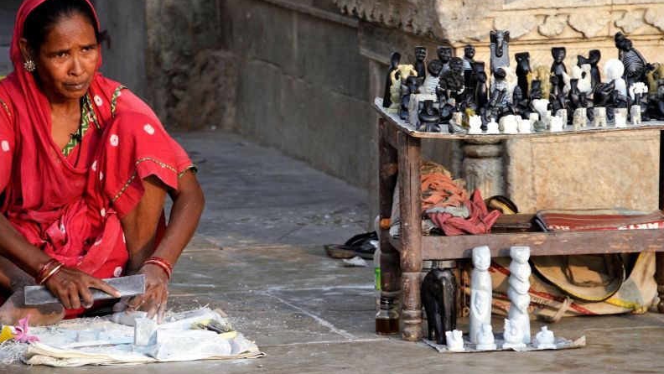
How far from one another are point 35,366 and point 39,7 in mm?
1381

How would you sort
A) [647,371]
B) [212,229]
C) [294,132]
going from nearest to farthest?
[647,371]
[212,229]
[294,132]

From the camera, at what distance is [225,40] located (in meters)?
20.0

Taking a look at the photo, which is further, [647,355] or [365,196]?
[365,196]

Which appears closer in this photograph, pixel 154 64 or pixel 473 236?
pixel 473 236

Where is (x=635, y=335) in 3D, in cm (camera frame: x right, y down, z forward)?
(106, 52, 901)

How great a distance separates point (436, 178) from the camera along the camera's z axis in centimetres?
946

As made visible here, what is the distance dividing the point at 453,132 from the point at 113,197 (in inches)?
53.5

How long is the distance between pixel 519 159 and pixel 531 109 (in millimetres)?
1923

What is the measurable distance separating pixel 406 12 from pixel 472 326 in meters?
3.05

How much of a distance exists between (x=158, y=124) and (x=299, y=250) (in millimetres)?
3188

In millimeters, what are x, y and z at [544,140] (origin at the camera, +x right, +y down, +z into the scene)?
(900, -197, 10961)

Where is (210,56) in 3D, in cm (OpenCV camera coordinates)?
(-94, -100, 1991)

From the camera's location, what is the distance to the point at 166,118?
65.6 ft

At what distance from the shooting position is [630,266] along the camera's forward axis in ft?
31.8

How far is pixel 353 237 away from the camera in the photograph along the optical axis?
1230cm

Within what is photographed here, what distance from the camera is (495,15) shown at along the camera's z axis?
10665mm

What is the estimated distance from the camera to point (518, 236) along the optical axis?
29.1ft

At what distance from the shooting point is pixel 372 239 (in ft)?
39.9

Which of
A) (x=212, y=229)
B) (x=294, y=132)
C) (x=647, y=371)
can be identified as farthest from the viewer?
(x=294, y=132)

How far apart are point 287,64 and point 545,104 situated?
29.8 ft

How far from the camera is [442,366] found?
8.19 m

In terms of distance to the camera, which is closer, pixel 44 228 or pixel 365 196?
pixel 44 228
